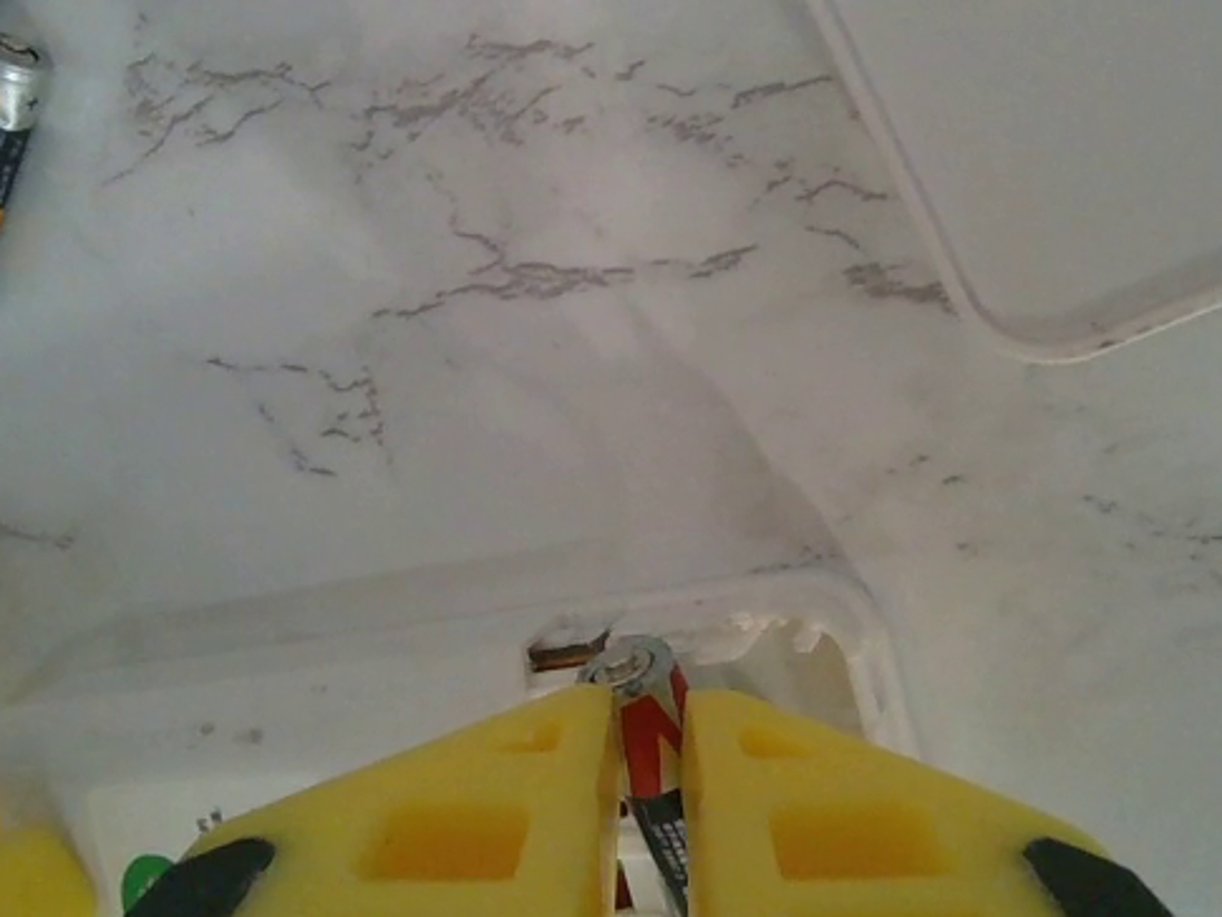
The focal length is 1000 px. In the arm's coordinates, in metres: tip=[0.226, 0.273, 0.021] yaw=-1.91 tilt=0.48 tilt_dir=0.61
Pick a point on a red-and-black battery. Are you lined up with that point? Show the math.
Red-and-black battery: pixel (648, 744)
Going straight down, the gripper lands at: (661, 733)
Offset right in the picture ≈ -0.002 m
Offset up in the picture ≈ -0.001 m
Picture right, in the arm's axes = (cos(yaw), sin(yaw)) = (cos(-1.91), sin(-1.91)) = (-0.333, -0.943)
Picture up, in the arm's axes = (-sin(yaw), cos(yaw)) = (0.943, -0.333)
Move = offset right × picture right + offset up × picture up = -0.002 × (-0.333, -0.943) + (-0.001) × (0.943, -0.333) = (0.000, 0.002) m
Target = tip + move = (0.226, 0.273) + (0.000, 0.002) = (0.226, 0.275) m
Length of the move = √(0.000² + 0.002²) = 0.002 m
Lined up (within 0.02 m)? 0.002 < 0.02, so yes
